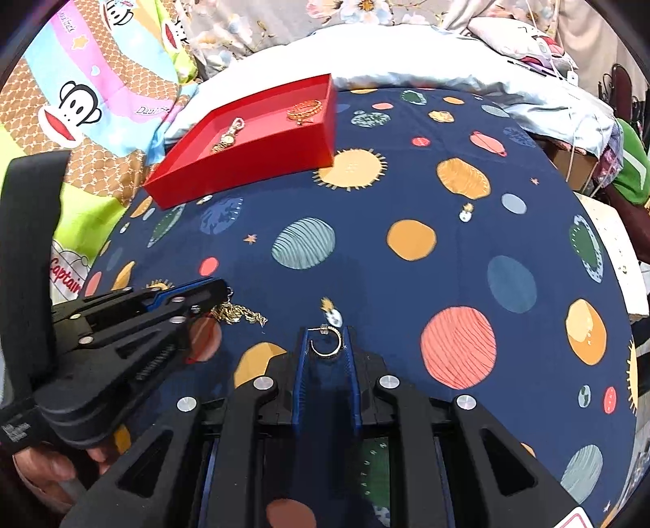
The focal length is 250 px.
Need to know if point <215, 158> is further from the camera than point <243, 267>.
Yes.

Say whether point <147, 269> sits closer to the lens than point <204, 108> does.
Yes.

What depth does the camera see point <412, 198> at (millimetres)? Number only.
192

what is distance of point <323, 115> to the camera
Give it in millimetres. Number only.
203

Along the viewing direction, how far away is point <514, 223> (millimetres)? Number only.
157

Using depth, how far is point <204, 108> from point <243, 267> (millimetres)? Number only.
490

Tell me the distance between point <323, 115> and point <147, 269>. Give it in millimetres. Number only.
245

